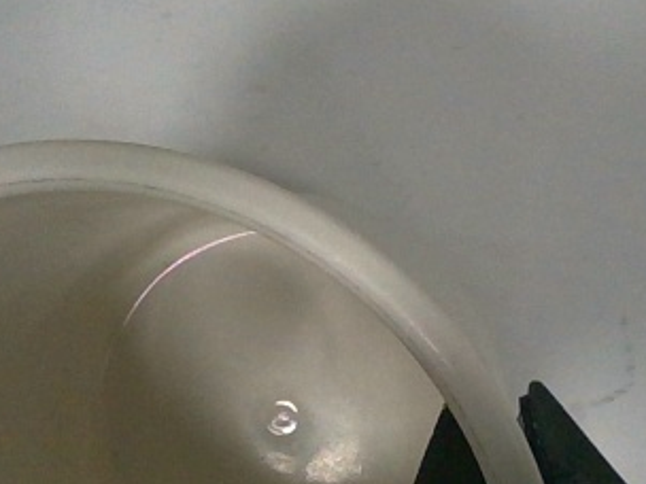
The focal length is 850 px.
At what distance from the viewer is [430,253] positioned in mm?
178

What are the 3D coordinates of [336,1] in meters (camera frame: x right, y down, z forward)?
(0.003, -0.055, 0.190)

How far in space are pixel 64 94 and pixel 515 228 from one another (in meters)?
0.110

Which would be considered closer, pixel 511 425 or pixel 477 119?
pixel 511 425

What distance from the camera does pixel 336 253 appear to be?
0.245 ft

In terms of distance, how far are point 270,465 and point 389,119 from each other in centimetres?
7.6

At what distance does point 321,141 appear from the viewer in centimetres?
18.7

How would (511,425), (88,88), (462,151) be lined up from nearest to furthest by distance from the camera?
(511,425) < (462,151) < (88,88)

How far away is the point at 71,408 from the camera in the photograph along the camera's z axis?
153mm

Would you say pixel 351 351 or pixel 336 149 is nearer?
pixel 351 351

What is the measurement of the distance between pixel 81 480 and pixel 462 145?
99 mm

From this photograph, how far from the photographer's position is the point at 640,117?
0.170 m

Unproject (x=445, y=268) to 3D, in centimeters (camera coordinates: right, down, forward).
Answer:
(2.6, 0.6, 17.6)

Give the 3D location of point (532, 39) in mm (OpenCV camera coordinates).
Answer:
(45, -44, 178)

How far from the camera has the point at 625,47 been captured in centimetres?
17.3

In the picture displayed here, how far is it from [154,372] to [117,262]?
0.079ft

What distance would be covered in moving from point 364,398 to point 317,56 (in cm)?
7.9

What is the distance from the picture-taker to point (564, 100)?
175 millimetres

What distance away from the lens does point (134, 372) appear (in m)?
0.160

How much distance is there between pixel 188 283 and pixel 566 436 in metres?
0.090

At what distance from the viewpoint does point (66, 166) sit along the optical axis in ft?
0.252

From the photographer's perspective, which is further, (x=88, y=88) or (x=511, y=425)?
(x=88, y=88)

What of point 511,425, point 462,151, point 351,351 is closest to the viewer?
point 511,425
